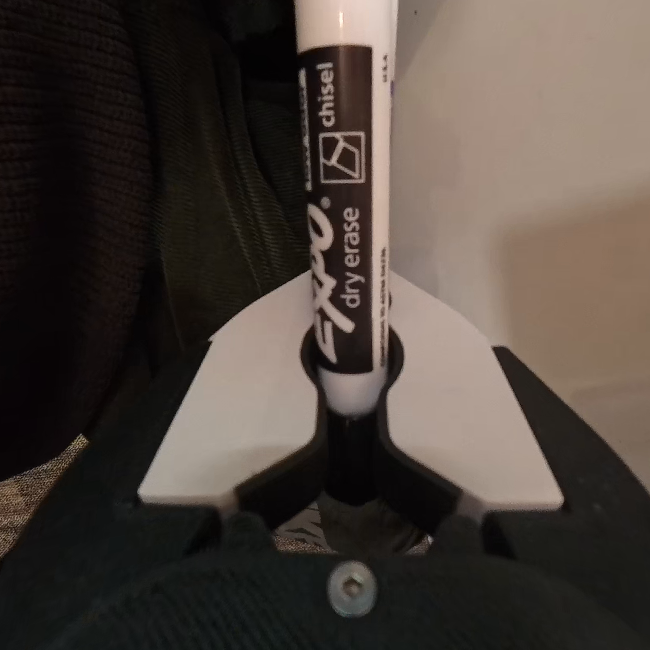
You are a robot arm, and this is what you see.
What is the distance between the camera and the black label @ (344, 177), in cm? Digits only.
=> 7.9
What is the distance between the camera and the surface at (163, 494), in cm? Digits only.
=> 6.8
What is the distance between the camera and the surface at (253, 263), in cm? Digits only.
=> 22.8
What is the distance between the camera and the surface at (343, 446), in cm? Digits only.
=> 10.1
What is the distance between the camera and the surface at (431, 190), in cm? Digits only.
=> 15.5
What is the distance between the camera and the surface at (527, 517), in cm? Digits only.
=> 6.3
